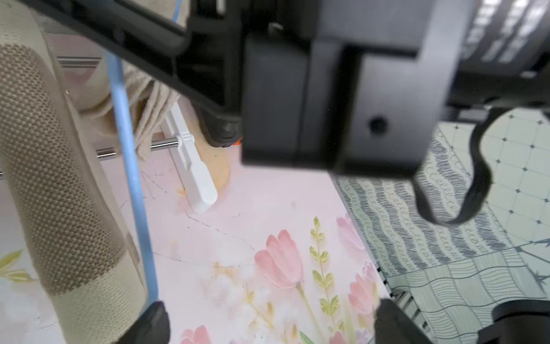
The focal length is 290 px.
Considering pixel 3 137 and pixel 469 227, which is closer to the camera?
pixel 3 137

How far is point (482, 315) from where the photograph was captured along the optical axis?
0.641 m

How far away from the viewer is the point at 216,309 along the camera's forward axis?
46.6 centimetres

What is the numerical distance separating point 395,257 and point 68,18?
810mm

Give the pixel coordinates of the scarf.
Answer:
[41,167]

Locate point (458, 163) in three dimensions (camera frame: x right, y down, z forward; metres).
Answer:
(0.378, -0.018, 0.606)

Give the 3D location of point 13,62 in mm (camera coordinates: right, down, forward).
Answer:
(-120, -47, 130)

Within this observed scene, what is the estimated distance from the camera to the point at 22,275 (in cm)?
35.0

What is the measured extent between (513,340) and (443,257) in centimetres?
46.6

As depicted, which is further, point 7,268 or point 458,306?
point 458,306

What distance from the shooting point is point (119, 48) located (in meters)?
0.068

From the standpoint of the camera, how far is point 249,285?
0.512m

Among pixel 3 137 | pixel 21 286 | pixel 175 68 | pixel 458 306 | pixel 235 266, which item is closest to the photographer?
pixel 175 68

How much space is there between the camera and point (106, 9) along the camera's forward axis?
0.216 feet

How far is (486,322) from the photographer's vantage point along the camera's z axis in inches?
25.14

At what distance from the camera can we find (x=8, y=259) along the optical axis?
348 mm

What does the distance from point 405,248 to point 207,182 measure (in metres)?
0.521

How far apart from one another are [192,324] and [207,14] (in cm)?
45.6
